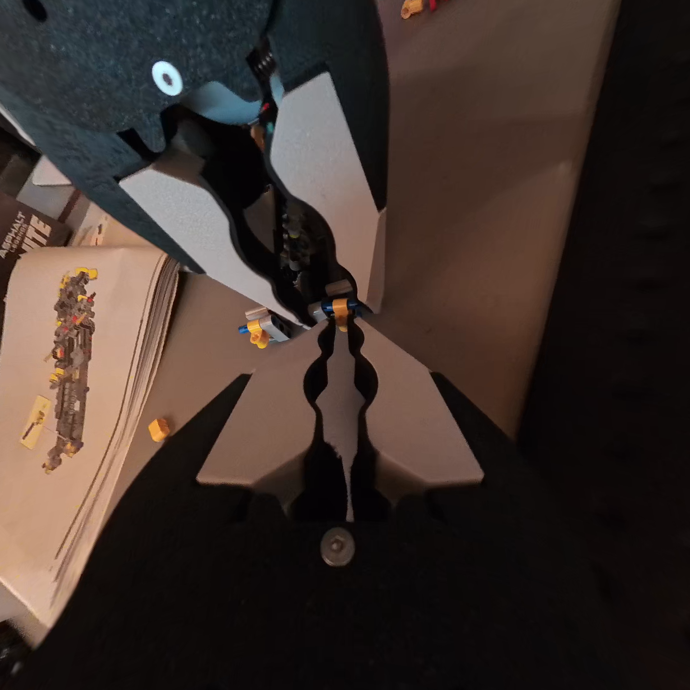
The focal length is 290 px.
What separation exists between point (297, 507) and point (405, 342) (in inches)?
4.15

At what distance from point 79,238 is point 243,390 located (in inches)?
14.30

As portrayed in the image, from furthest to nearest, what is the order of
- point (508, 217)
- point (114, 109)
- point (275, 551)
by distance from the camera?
point (508, 217)
point (114, 109)
point (275, 551)

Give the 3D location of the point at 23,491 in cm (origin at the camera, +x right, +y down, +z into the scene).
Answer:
(-25.8, 11.7, 23.2)

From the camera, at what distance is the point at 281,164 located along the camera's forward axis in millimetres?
86

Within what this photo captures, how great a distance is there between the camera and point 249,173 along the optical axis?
0.111 meters

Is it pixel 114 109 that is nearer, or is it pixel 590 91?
pixel 114 109

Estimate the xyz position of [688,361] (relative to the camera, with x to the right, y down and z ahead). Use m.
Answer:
(0.120, 0.006, 0.101)

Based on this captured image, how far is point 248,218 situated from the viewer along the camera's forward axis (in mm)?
130

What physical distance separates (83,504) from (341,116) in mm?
285

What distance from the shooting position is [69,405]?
0.782 feet

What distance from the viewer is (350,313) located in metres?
0.151

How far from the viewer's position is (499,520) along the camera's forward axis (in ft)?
0.187

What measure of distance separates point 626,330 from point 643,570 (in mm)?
80

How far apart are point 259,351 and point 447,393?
137 millimetres

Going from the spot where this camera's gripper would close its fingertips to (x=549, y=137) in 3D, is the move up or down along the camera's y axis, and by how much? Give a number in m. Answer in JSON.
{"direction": "up", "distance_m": 0.102}

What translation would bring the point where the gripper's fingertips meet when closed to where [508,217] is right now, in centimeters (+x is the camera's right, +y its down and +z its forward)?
(9.0, -5.5, 0.6)

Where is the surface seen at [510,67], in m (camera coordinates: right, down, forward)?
(0.106, -0.177, 0.184)

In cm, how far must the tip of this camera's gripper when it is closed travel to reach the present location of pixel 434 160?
12.4

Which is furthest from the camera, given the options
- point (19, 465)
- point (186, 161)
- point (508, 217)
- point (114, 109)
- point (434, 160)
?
point (19, 465)

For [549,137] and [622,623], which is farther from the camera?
[549,137]

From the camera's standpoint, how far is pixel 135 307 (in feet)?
0.733

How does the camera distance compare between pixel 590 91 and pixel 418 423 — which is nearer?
pixel 418 423

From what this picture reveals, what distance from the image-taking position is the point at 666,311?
0.107 meters

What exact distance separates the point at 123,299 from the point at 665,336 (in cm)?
32.1

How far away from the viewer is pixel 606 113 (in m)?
0.144

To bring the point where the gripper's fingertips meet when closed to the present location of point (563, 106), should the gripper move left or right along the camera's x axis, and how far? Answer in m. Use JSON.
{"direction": "right", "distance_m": 0.124}
